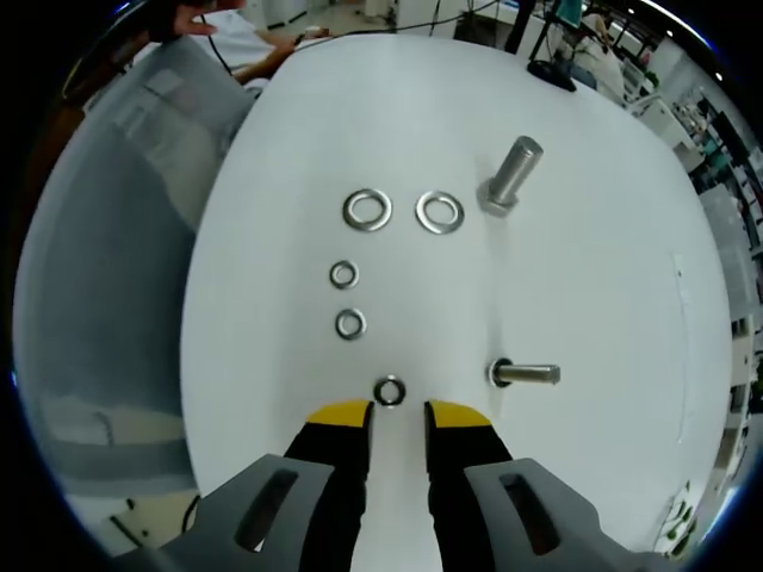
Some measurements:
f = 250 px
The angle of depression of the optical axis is 74 deg.
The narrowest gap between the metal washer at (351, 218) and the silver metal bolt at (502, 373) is 115 mm.
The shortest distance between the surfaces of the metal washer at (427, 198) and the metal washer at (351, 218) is 17 mm.
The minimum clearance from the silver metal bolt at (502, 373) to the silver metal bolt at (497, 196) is 103 mm.
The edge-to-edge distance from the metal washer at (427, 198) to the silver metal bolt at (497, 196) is 16 mm.
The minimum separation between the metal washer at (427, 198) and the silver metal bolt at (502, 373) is 91 mm.
